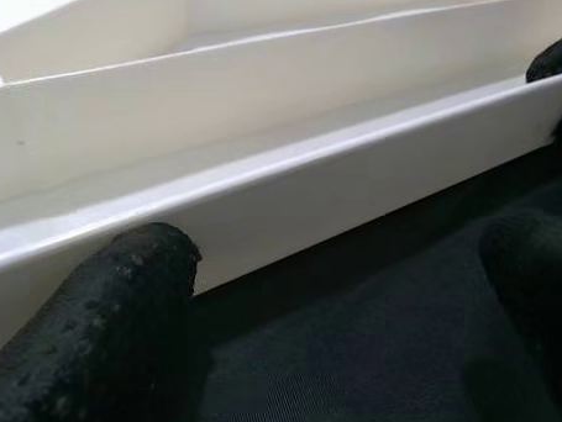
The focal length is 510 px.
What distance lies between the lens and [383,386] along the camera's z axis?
119mm

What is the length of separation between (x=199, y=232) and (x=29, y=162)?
0.161 feet

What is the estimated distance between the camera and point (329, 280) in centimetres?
13.4

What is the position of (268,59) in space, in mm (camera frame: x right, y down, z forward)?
(-4, -46, 151)

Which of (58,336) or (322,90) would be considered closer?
(58,336)

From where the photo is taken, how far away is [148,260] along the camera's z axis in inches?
3.16

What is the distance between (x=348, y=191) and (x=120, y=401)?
3.09 inches

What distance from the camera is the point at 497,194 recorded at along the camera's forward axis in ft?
0.557

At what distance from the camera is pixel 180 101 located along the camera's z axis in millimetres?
139

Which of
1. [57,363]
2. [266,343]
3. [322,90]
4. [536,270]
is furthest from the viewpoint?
[322,90]

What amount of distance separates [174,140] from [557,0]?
18.2 centimetres

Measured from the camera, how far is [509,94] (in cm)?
14.2

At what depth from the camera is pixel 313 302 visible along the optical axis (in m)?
0.128

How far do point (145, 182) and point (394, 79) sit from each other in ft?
0.345

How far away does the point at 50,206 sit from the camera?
0.126 meters

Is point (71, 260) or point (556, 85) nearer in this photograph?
point (71, 260)

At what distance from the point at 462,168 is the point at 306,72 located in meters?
0.060

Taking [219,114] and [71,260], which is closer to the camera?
[71,260]

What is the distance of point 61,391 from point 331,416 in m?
0.069

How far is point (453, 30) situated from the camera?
194mm

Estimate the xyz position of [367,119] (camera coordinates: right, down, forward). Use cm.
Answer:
(3.2, -3.4, 18.3)

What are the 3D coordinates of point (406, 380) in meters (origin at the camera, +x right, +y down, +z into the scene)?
(0.030, 0.041, 0.121)

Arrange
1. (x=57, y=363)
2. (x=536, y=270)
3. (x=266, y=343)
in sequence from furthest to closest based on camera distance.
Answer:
1. (x=266, y=343)
2. (x=536, y=270)
3. (x=57, y=363)
